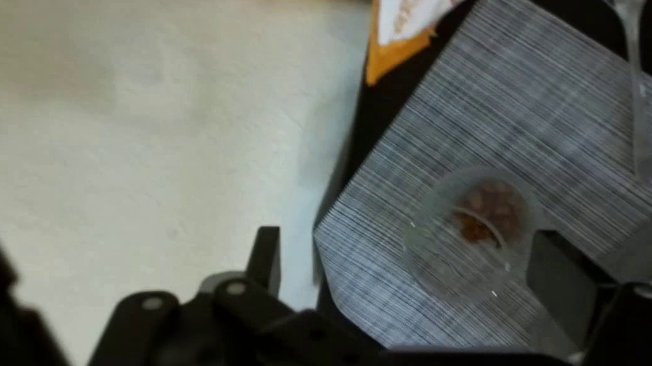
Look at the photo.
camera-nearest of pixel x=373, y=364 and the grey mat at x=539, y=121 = Pixel x=373, y=364.
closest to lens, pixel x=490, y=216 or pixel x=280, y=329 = Pixel x=280, y=329.
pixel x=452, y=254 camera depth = 414 millimeters.
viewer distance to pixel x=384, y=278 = 453 millimeters.
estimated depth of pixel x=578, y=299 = 132 millimeters.
